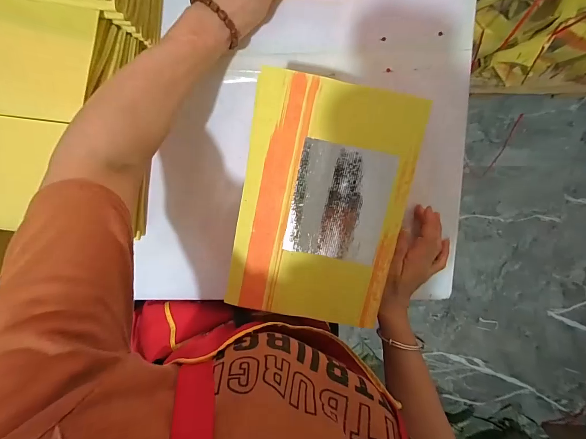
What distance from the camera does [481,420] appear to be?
154.1cm

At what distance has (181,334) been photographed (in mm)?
460

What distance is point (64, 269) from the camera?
7.15 inches

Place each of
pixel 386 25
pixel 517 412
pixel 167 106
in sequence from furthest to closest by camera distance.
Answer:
pixel 517 412, pixel 386 25, pixel 167 106

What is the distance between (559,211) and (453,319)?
634 millimetres

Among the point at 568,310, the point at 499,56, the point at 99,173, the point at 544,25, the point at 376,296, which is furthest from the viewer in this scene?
the point at 568,310

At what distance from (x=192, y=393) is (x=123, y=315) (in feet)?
0.236

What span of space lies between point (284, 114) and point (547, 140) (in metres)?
1.439

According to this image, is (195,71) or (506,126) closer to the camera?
(195,71)

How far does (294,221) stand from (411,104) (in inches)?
5.78

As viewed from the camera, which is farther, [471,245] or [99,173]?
[471,245]

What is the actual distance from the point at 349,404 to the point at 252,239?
16.2 centimetres

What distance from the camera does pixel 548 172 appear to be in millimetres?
1311

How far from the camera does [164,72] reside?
28.8 centimetres

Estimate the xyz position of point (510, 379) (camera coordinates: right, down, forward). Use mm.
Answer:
(1000, 739, 1452)

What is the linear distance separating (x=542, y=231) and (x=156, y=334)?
1.540m

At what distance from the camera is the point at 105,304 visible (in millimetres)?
201

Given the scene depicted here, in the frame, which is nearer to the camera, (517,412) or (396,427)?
(396,427)

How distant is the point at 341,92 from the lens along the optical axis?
0.278 metres

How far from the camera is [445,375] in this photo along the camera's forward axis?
57.63 inches

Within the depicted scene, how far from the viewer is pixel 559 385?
4.853 feet

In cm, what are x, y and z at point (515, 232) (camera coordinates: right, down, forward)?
(93.8, 5.3, 133.1)

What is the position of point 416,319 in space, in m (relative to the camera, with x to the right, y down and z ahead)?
(0.541, 0.436, 1.379)
